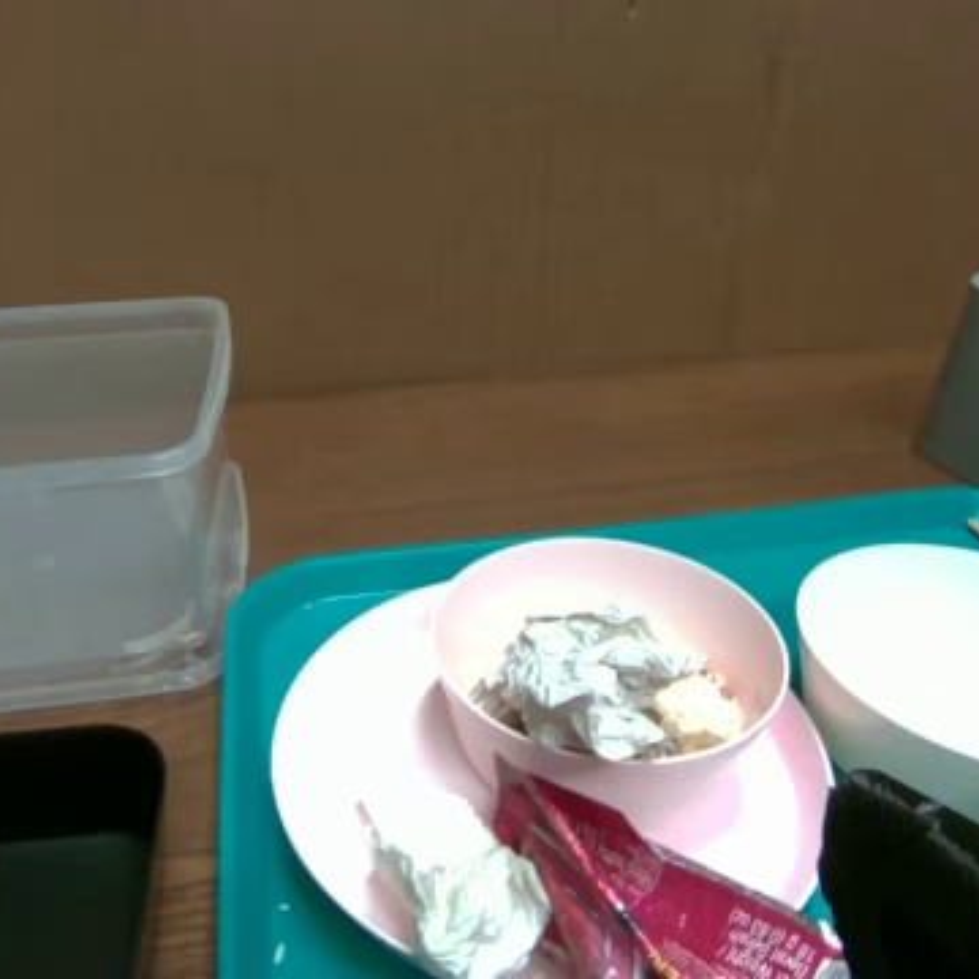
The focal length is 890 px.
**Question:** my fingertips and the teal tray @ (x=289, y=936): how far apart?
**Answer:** 20.0 cm, roughly.

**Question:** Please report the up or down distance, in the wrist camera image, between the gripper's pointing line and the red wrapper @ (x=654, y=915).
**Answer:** The red wrapper @ (x=654, y=915) is 13.1 cm down.

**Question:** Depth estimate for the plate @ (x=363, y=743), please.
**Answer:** It's 32.2 cm away.

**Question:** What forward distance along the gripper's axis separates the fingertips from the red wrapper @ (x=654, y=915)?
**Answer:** Roughly 9.0 cm.

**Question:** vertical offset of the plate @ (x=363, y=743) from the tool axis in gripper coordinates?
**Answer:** Shift 15.1 cm down.

